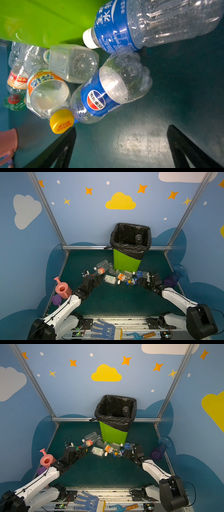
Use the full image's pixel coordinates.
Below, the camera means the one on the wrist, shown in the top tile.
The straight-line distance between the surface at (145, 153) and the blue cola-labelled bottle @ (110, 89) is 0.11 m.
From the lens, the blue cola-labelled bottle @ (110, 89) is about 0.11 m away.
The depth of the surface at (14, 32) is 0.17 m.
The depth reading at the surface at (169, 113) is 0.13 m.
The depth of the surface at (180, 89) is 0.12 m.
